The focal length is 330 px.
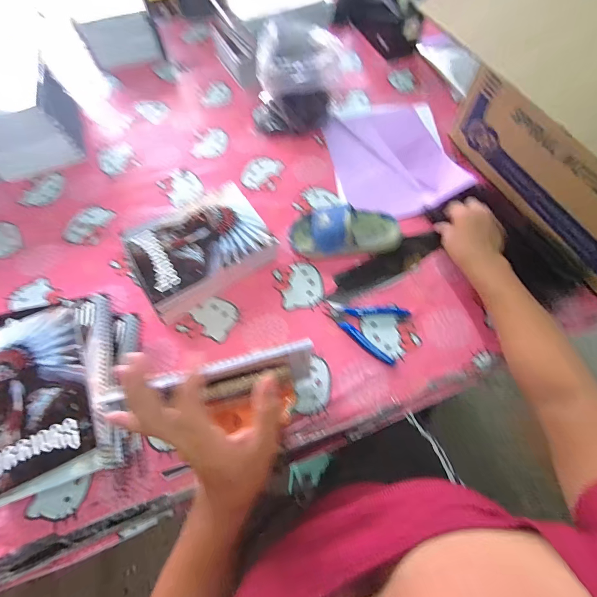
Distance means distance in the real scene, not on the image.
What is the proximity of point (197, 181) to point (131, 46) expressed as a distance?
427 millimetres

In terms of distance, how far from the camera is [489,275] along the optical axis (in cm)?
42.6

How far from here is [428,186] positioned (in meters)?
0.583

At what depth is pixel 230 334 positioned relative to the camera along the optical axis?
0.486 m

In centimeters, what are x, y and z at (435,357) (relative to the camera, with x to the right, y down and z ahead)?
(19.2, 8.3, 46.2)

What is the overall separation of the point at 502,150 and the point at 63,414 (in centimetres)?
73.8

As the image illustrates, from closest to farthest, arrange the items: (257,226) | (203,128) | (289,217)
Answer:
(257,226) < (289,217) < (203,128)

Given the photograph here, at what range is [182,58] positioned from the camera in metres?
0.799

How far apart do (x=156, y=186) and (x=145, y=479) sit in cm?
48.5

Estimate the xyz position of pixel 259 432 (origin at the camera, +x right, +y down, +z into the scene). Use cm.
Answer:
(-3.1, 10.6, 26.1)

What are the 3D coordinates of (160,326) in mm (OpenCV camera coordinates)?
(-202, 42, 484)

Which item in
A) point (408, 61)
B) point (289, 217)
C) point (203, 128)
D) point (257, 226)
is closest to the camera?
point (257, 226)

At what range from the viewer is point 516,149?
0.532 meters

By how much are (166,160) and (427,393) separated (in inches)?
24.34

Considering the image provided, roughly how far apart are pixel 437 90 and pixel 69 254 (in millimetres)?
794

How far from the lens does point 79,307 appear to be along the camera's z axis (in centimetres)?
44.0

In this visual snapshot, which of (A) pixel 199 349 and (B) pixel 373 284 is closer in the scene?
(A) pixel 199 349

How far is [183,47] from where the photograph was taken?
0.812 m

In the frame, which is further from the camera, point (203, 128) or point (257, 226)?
point (203, 128)

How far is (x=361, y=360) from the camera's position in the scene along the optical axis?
459 mm

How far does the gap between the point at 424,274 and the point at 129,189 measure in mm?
550

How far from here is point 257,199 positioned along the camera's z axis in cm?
59.4

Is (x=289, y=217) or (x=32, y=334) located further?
(x=289, y=217)
